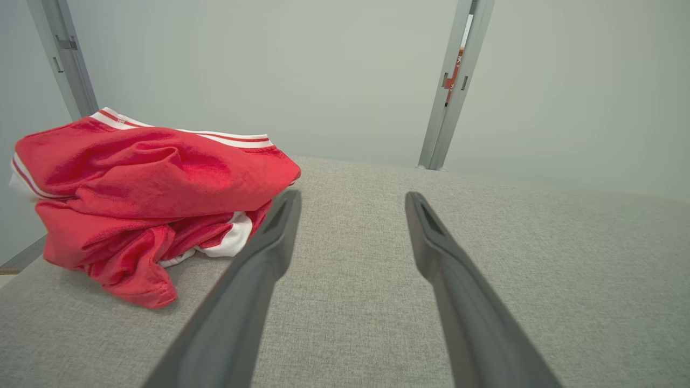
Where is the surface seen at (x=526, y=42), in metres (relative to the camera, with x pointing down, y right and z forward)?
(-0.337, 0.427, 0.601)

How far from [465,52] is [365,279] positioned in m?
0.62

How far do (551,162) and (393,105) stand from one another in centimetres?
48.8

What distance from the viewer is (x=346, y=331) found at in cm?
20.3

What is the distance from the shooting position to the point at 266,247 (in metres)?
0.08

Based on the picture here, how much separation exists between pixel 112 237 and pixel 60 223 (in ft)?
0.12

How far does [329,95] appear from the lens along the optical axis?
69.6 centimetres

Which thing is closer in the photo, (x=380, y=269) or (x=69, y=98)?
(x=380, y=269)

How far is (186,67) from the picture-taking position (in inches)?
26.90

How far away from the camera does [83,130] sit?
21.8 centimetres

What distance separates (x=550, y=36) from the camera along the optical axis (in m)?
0.59

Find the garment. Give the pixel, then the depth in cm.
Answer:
(145, 188), 19.5 cm

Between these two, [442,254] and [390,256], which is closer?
[442,254]

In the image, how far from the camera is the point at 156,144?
211 millimetres

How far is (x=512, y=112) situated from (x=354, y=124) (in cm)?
41.5

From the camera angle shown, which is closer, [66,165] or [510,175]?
[66,165]

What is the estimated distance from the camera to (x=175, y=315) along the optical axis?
0.663 ft

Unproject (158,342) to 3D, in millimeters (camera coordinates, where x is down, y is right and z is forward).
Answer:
(114, -134, 185)
